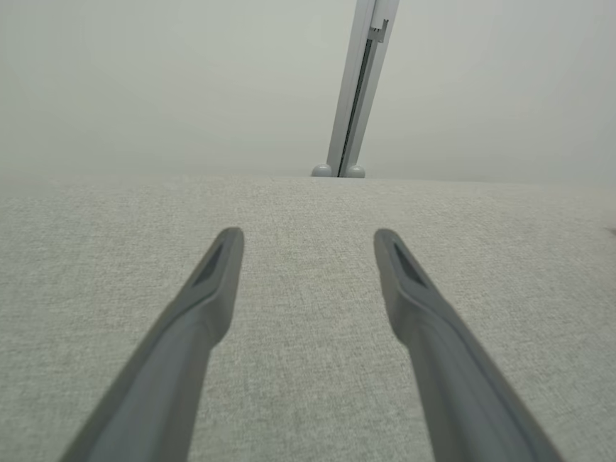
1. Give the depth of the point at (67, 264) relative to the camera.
21.3 centimetres
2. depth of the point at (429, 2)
53.3 centimetres
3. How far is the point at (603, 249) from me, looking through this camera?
30.4 centimetres
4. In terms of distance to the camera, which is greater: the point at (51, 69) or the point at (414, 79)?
the point at (414, 79)
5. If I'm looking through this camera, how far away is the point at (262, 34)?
52.2 centimetres
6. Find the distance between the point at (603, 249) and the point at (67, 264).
42.7 centimetres
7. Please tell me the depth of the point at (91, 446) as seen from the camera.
5.4 centimetres
